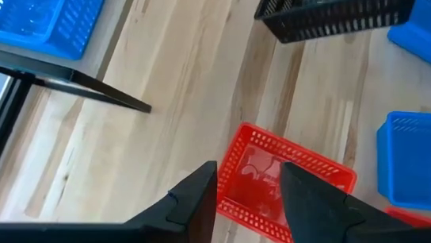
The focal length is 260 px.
the spot at pixel (329,105) depth (from camera) = 14.8 in
depth to the spot at pixel (204,182) = 3.2 in
the spot at pixel (81,134) depth value = 15.9 in
camera-to-spot at pixel (77,109) distance = 16.3 in
distance camera to the spot at pixel (358,155) = 14.0 in
camera-to-spot at pixel (307,77) distance = 15.3 in
the spot at pixel (233,216) depth value = 12.4 in
